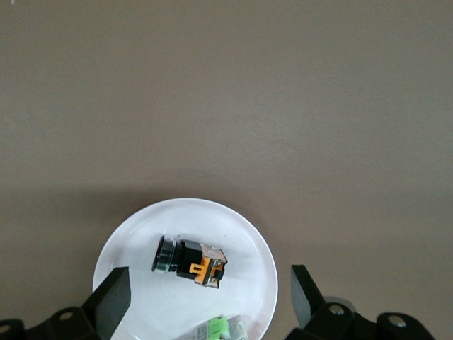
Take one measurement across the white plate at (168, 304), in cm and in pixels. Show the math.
Actual size: about 18.2 cm
Edge pixels: (95, 269), (275, 269)
Size in the image = 275 - 95 = 180 px
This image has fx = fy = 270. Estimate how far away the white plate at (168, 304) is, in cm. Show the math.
Distance = focal length * actual size / size in the image = 270 * 18.2 / 180 = 27.3 cm
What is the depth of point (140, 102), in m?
0.285
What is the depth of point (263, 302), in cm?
29.3
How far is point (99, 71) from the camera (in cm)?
28.2
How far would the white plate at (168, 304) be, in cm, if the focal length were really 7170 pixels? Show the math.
Distance = focal length * actual size / size in the image = 7170 * 18.2 / 180 = 725.0 cm
